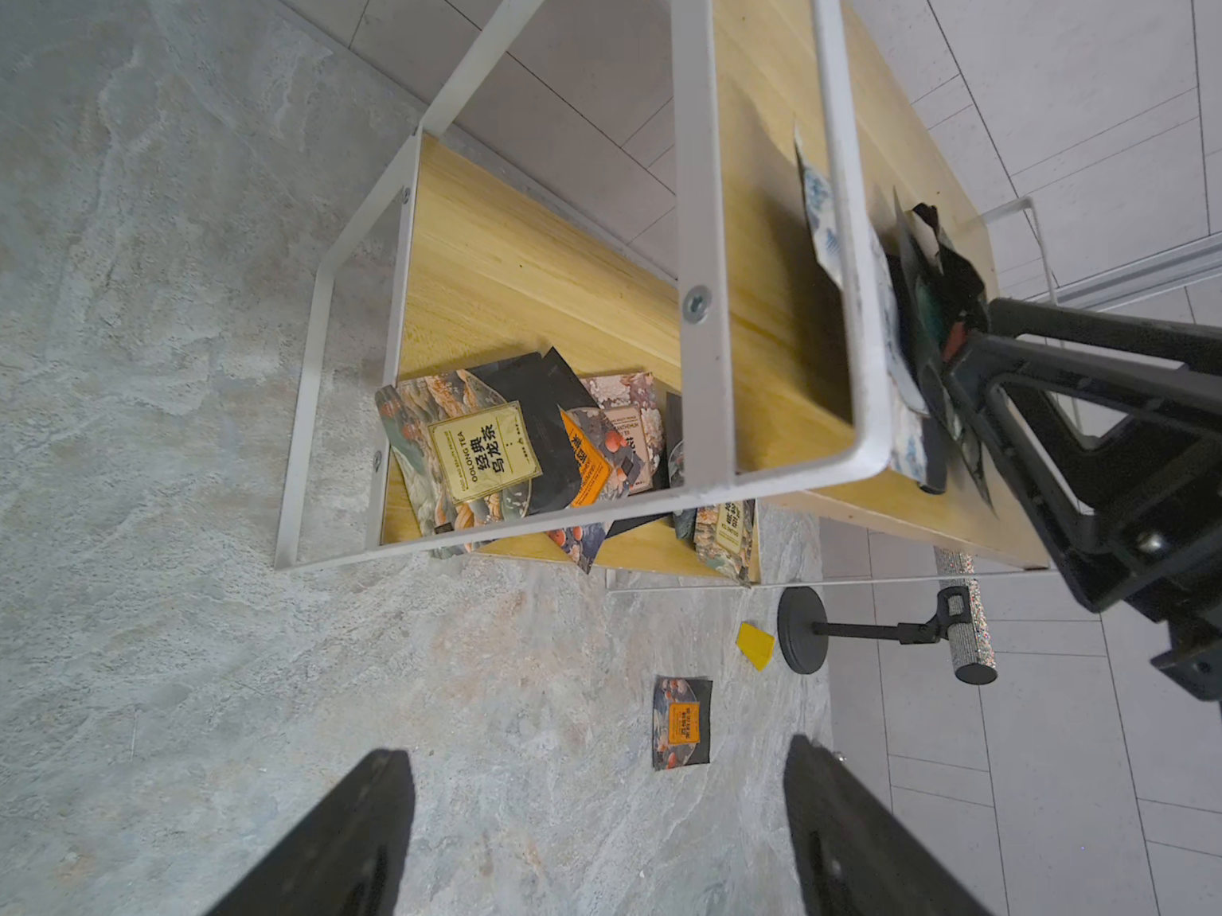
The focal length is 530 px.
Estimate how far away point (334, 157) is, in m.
0.401
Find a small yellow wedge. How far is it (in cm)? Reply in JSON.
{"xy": [756, 645], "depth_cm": 64.5}
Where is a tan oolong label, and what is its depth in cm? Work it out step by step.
Pixel: (483, 458)
Endpoints: (441, 466), (527, 437)
Apparent size = sqrt((527 - 441)**2 + (466 - 437)**2) = 91 px
Real size ~ 4.4 cm
Distance from the camera = focal length * real size / apparent size = 530 * 4.4 / 91 = 25.6 cm
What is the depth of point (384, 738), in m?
0.356
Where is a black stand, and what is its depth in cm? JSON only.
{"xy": [802, 631], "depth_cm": 70.0}
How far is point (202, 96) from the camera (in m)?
0.348
